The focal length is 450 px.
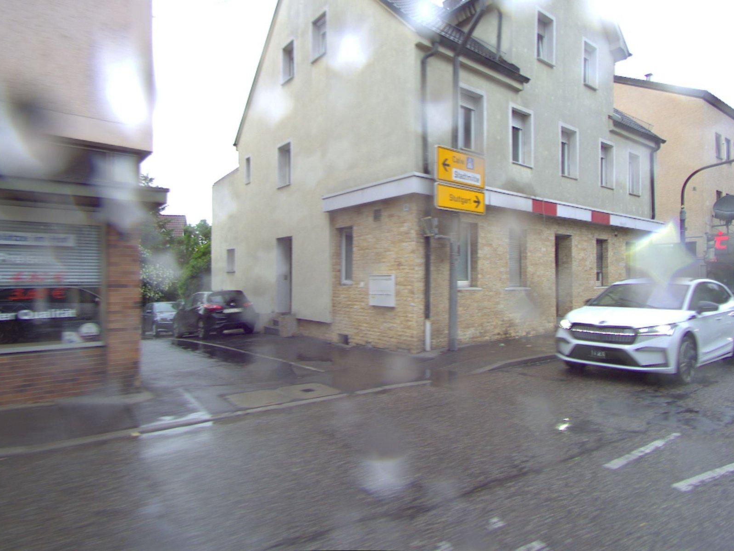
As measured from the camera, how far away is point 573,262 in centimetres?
1380

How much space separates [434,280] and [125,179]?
6.36 meters

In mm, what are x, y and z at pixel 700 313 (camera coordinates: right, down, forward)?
(5527, 605, 7684)

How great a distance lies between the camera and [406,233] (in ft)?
31.7

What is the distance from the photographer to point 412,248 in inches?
373

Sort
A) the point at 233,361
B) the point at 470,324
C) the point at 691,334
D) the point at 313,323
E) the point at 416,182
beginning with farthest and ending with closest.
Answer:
the point at 233,361 > the point at 313,323 > the point at 470,324 > the point at 416,182 > the point at 691,334

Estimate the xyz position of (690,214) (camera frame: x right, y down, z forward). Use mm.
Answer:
(15023, -2734, 21558)

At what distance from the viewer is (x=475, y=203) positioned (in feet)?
32.3

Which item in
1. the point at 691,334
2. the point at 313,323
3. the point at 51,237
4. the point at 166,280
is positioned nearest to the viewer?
the point at 51,237

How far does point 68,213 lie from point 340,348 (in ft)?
23.5

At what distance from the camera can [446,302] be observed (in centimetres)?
974

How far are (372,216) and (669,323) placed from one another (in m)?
6.00

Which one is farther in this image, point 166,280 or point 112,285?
point 166,280

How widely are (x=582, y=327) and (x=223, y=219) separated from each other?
45.4ft

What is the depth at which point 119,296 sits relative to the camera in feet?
19.4

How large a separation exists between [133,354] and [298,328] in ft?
23.7

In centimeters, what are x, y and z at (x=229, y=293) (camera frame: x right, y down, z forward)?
(-439, 55, 1424)

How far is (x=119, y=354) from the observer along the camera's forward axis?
231 inches

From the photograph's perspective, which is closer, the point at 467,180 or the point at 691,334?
the point at 691,334

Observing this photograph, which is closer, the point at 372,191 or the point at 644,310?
the point at 644,310

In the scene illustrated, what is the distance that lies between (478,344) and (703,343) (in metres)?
3.95

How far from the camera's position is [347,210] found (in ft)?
37.1

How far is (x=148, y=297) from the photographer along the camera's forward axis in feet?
20.0
